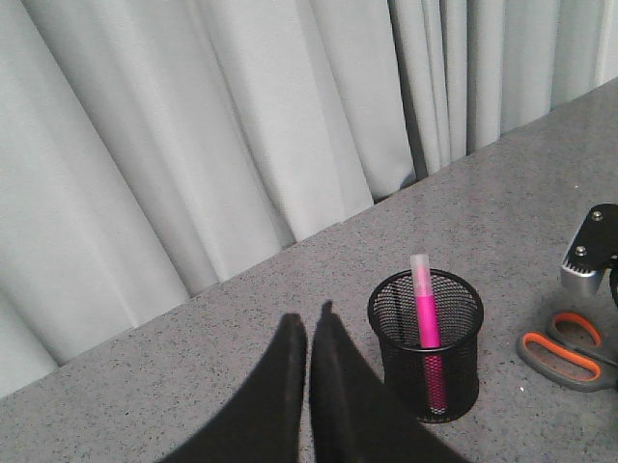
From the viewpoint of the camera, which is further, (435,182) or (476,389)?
(435,182)

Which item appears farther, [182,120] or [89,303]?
[89,303]

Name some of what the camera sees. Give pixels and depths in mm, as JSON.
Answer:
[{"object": "bin", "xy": [454, 377], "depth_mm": 370}]

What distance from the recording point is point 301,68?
522mm

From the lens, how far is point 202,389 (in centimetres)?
47.2

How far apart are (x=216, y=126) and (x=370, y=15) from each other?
9.34 inches

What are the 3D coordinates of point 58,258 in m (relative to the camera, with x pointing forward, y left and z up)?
(0.494, 0.258, -0.048)

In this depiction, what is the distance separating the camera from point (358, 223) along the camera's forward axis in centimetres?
64.5

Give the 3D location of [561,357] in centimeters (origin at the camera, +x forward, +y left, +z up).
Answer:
(42.2, -22.1, -12.7)

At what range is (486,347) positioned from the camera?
0.45 meters

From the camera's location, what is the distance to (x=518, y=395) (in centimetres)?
40.2

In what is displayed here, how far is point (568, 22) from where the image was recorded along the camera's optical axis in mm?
755

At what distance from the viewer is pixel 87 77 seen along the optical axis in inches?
17.96

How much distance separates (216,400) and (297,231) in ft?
0.81

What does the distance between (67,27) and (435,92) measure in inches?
18.09

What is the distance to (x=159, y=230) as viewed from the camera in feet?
1.80

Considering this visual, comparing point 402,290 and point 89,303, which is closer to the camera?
point 402,290

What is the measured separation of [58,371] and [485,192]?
0.57 meters
